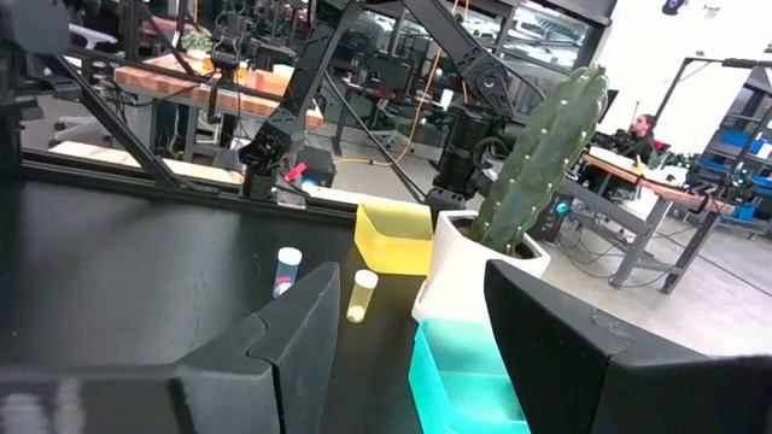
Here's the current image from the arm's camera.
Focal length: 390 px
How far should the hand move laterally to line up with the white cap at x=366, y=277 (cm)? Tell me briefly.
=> Estimate: 3.1 cm left.
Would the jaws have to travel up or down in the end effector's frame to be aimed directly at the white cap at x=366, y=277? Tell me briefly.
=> You'd move down.
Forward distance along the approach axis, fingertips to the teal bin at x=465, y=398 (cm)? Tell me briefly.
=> Approximately 21.8 cm.
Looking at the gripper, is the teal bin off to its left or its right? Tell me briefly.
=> The answer is right.
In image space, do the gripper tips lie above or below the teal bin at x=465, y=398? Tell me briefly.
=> In the photo, the gripper tips are above the teal bin at x=465, y=398.
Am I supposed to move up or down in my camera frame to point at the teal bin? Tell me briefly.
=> In the picture, down.
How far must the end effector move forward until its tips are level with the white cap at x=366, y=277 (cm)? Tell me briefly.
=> About 30.8 cm along the axis.
